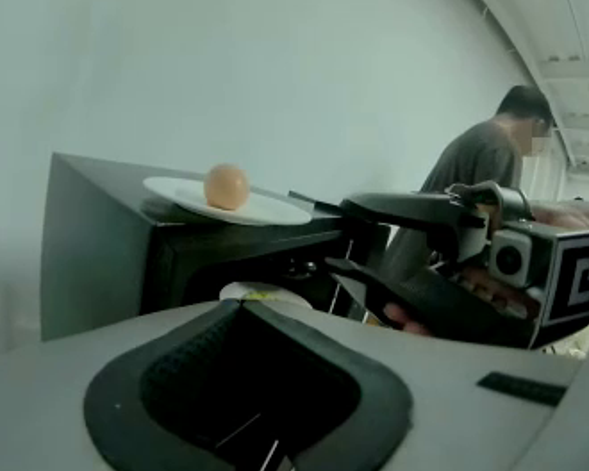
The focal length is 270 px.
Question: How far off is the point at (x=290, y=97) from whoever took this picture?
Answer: roughly 97.2 cm

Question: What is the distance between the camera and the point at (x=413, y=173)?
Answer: roughly 154.4 cm

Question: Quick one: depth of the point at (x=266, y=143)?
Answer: roughly 99.3 cm

